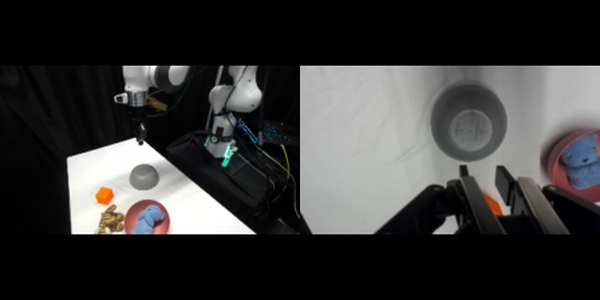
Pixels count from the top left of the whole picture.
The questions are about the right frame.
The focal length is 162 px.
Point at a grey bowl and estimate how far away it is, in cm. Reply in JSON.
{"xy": [468, 122], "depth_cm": 32.1}
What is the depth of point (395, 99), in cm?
36.5
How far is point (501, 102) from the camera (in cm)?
36.4
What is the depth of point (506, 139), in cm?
39.2
